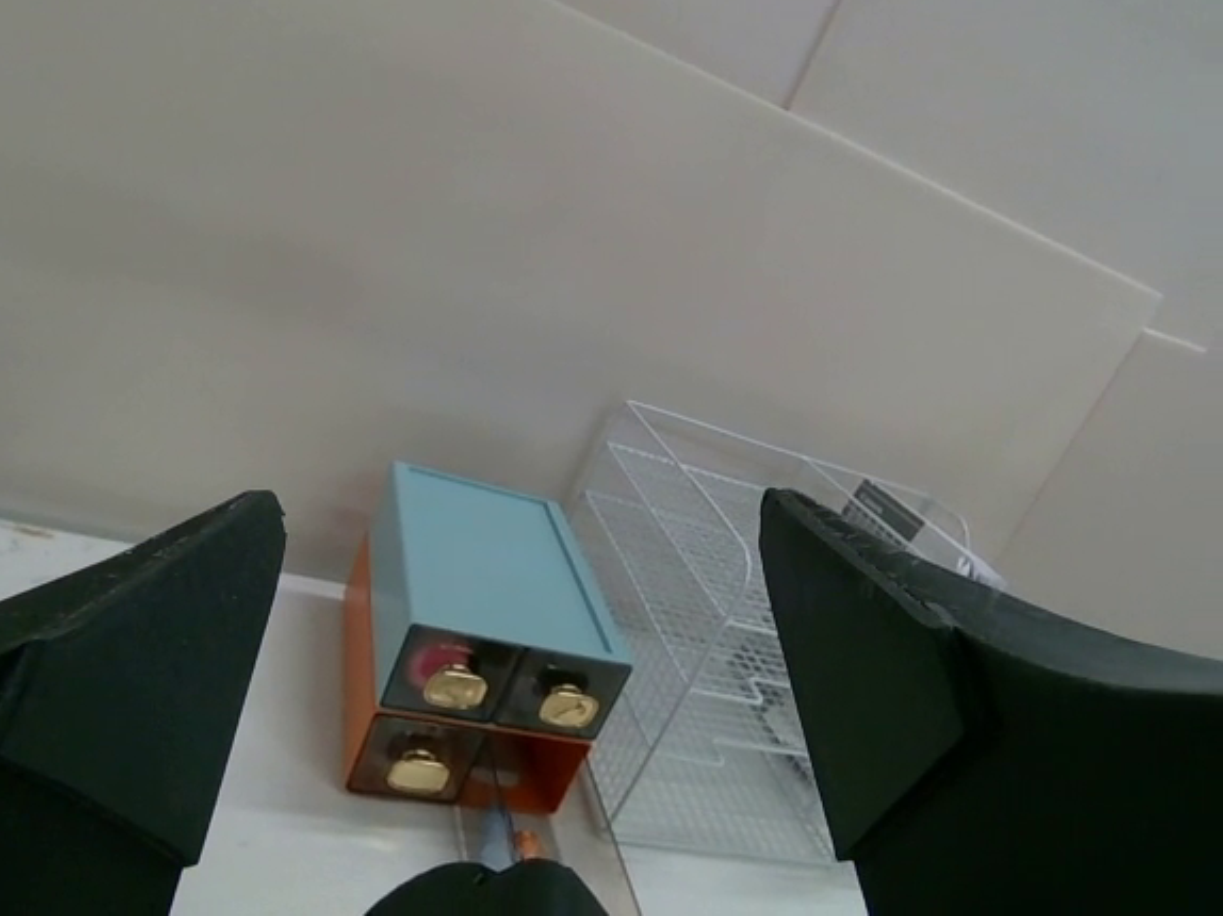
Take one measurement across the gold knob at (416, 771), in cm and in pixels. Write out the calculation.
Real size ~ 3.9 cm
Edge pixels: (388, 771), (448, 771)
Apparent size = 448 - 388 = 60 px
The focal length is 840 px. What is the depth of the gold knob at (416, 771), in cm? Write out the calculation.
Depth = focal length * real size / apparent size = 840 * 3.9 / 60 = 54.6 cm
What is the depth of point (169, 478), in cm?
74.0
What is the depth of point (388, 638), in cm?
56.4
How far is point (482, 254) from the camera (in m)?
0.726
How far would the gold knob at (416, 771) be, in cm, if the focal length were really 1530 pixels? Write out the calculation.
Depth = focal length * real size / apparent size = 1530 * 3.9 / 60 = 99.5 cm
